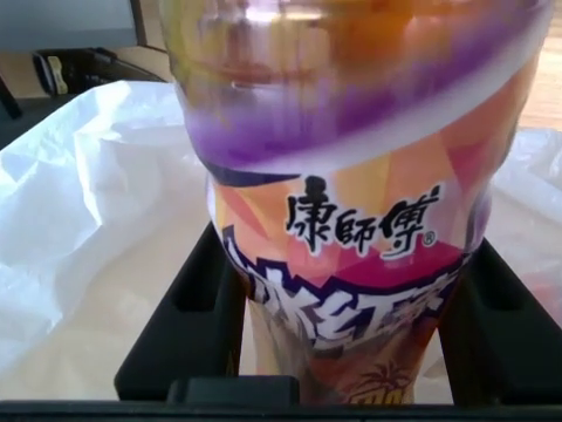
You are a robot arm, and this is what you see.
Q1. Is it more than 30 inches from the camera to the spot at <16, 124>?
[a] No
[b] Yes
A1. [a] No

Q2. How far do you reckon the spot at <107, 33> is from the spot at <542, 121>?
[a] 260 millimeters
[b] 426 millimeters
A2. [b] 426 millimeters

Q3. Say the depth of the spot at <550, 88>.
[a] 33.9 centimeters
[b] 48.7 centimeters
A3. [a] 33.9 centimeters

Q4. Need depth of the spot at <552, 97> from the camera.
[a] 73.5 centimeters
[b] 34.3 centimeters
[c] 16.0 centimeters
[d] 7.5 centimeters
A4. [b] 34.3 centimeters

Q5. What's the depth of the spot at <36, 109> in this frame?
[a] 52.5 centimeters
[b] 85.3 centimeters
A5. [a] 52.5 centimeters

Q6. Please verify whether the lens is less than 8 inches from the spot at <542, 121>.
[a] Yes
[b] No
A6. [b] No

